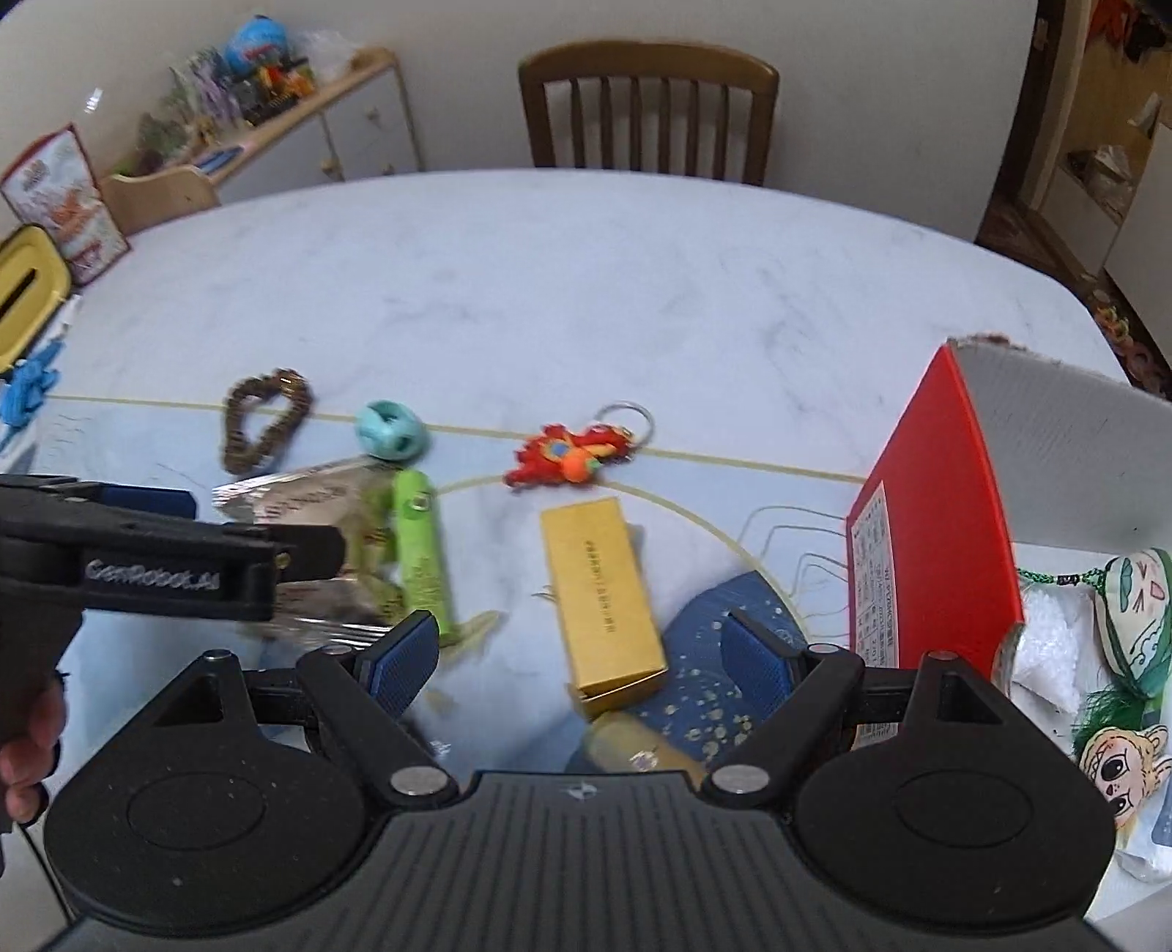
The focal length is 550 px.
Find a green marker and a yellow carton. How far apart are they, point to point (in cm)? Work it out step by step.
Green marker: at (425, 583), depth ≈ 21.1 cm
Yellow carton: at (608, 629), depth ≈ 18.0 cm
Offset in the image plane ≈ 7.2 cm
Depth offset = 21.1 − 18.0 = 3.1 cm
Total distance = √(offset in the image plane² + depth offset²) = √(7.2² + 3.1²) = 7.8 cm
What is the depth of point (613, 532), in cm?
19.9
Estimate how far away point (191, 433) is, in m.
0.293
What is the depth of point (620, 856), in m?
0.045
